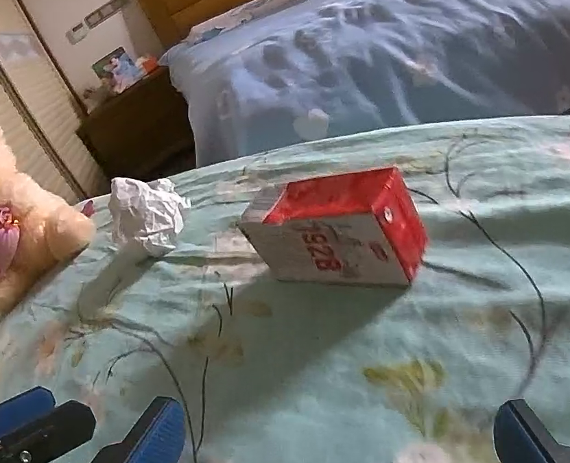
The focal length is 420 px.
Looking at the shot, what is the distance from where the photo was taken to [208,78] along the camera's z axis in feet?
1.901

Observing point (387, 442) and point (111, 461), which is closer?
point (111, 461)

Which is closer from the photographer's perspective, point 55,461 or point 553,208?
point 553,208

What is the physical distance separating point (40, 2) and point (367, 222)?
2.561 m

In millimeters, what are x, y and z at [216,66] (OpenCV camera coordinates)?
(-104, -242, 582)

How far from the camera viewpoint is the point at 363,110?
1.472ft

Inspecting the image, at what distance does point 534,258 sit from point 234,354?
0.504 ft

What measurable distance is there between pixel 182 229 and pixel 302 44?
0.289 meters

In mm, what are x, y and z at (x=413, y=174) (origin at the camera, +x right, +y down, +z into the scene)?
(80, -37, 260)

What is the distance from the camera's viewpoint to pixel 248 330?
0.219 meters

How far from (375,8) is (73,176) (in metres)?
1.590

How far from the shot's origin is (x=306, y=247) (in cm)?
20.8

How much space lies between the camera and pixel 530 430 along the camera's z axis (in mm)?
81

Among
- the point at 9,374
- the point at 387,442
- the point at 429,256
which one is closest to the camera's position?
the point at 387,442

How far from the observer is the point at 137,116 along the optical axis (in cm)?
199.9

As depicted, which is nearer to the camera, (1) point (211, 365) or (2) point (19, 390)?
(1) point (211, 365)

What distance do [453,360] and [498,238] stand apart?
71 mm

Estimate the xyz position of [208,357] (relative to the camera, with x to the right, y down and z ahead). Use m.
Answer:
(-0.042, 0.066, 0.218)

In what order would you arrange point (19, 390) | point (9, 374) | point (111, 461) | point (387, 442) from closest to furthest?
point (111, 461)
point (387, 442)
point (19, 390)
point (9, 374)

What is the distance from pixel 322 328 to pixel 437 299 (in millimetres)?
56

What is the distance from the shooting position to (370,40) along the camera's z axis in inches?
18.05

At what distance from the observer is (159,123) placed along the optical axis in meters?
2.038

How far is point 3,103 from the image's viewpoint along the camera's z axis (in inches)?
52.12
